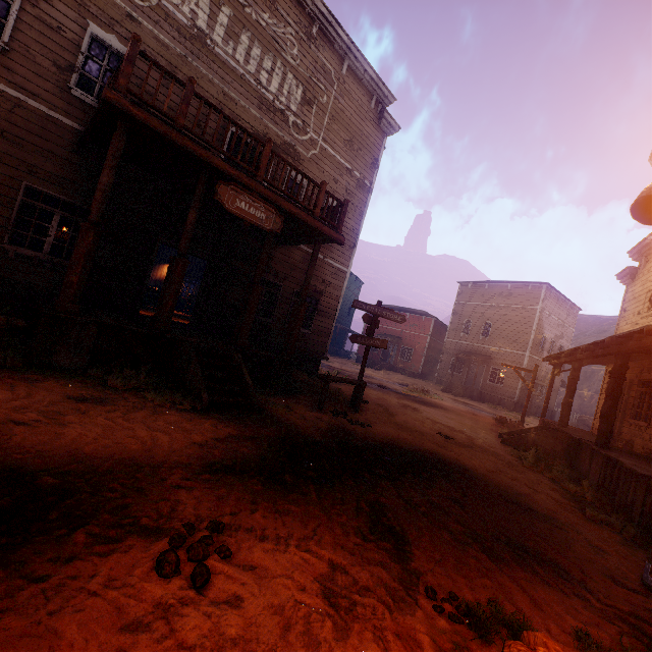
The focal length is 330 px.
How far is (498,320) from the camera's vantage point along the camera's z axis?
97.7 feet

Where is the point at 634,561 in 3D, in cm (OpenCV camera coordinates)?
(423, 324, 447)

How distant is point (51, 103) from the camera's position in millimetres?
7270

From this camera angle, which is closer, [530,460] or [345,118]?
[530,460]

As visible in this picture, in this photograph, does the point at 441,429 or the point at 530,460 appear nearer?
the point at 530,460

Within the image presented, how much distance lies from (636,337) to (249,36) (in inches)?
519

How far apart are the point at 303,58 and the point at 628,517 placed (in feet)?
50.3

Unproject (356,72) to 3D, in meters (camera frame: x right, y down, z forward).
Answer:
(1.21, -10.18, 13.11)

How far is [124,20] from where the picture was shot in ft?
25.9

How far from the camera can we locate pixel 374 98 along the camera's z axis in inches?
550

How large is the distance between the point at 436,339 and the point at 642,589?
3451cm

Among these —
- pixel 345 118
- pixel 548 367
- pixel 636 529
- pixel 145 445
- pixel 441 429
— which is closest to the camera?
pixel 145 445

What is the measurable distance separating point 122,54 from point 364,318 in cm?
898

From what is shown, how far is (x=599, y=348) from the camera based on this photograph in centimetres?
893

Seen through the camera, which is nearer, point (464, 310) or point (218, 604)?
point (218, 604)

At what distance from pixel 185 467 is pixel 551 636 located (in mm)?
3668

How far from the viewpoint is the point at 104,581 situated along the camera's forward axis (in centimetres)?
201

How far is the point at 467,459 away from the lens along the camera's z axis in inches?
295

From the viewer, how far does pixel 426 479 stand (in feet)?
18.0

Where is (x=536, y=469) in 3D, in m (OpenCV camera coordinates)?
(5.31, 3.61, 8.23)

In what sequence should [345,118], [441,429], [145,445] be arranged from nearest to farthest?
[145,445] → [441,429] → [345,118]

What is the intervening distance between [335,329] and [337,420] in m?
35.1

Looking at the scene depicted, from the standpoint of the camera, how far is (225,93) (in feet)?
32.2
